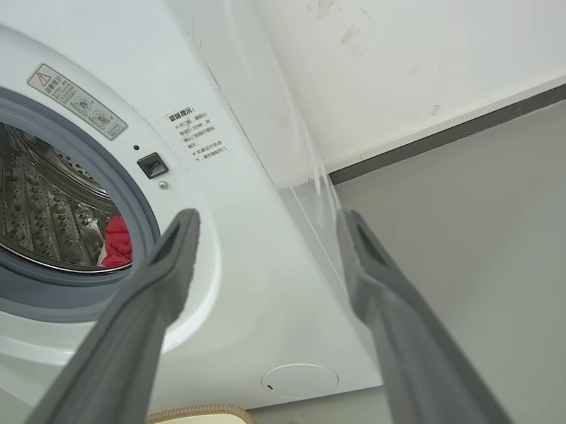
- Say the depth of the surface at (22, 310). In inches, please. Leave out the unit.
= 18.2
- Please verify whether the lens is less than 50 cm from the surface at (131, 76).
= Yes.
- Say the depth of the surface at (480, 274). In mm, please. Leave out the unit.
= 639
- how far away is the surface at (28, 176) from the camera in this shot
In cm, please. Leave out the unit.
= 69.2
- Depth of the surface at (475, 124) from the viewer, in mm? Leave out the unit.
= 904
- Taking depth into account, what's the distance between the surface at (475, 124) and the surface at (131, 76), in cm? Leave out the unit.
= 90.3
